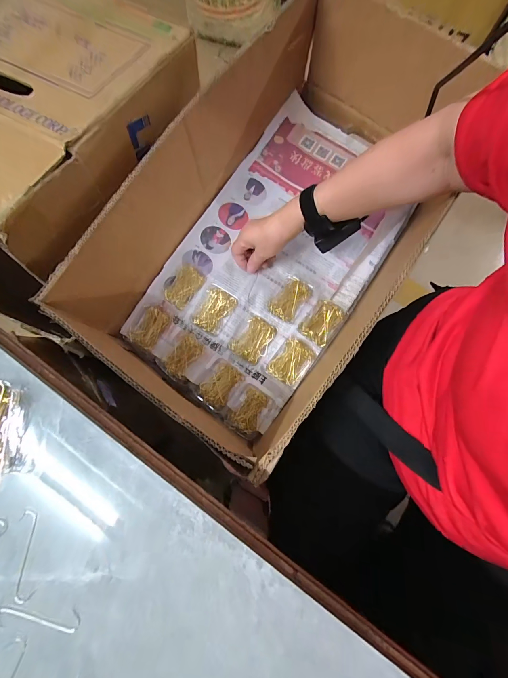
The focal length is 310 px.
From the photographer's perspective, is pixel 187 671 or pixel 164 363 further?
pixel 164 363

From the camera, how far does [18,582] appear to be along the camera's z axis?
23.7 cm

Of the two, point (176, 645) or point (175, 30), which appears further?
point (175, 30)

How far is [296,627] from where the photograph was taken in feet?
0.75

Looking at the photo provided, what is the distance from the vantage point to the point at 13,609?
0.23 metres

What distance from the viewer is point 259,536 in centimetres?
25.6

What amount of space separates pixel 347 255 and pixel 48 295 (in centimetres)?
45.8

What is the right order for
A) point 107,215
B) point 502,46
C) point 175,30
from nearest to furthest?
1. point 107,215
2. point 175,30
3. point 502,46

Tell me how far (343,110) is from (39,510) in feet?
2.44

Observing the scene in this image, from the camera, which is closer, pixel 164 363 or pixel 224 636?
pixel 224 636

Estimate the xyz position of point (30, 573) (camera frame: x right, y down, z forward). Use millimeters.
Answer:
(-174, 183, 239)

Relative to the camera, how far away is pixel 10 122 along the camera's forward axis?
0.41 meters

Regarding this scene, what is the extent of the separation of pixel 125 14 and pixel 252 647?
83.4 cm

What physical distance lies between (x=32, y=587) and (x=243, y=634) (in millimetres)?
166

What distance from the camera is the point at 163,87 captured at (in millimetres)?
483

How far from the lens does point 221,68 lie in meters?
1.35

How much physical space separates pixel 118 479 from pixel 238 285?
0.36m

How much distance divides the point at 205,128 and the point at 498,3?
3.948 ft

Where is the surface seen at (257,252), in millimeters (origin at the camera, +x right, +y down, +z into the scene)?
(5, -137, 483)

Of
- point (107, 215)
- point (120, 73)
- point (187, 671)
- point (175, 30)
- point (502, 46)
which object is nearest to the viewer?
point (187, 671)

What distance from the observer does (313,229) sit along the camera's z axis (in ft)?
1.41

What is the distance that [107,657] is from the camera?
23.0 centimetres

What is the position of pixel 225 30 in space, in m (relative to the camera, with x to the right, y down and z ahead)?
(-0.120, -1.298, 1.289)
